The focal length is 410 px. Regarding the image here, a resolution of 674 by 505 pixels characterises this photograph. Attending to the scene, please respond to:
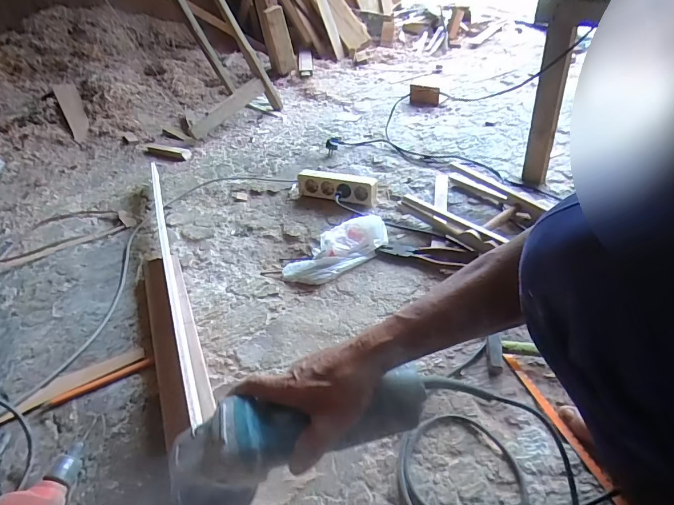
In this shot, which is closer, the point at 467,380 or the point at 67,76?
the point at 467,380

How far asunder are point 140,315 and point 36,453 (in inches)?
9.92

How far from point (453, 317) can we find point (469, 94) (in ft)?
4.522

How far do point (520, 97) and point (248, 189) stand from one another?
0.924 m

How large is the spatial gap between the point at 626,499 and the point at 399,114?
1196 millimetres

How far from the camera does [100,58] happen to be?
159.1 centimetres

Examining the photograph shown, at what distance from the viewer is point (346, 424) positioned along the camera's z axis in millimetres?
352

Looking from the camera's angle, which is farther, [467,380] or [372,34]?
[372,34]

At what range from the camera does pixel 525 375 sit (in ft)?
1.956

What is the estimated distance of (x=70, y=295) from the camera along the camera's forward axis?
81.1 cm

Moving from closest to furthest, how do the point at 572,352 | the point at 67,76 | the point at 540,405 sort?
the point at 572,352 < the point at 540,405 < the point at 67,76

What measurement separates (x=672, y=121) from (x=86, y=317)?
33.76 inches

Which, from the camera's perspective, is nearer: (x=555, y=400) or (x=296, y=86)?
(x=555, y=400)

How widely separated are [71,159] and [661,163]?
1.524 meters

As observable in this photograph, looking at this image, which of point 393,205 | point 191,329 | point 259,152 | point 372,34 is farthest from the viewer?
point 372,34

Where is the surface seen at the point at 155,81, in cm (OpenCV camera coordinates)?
(-70.5, -66.6, 159.3)

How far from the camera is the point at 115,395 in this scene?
0.615 metres

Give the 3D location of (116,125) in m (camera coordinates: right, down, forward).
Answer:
(-0.773, -0.445, 1.435)

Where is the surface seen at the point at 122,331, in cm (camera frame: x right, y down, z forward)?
(-37.7, 13.8, 72.0)

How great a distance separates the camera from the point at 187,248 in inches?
35.41

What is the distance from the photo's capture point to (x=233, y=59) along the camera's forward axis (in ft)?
5.779

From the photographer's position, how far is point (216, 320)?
72.2 cm

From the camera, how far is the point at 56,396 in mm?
622
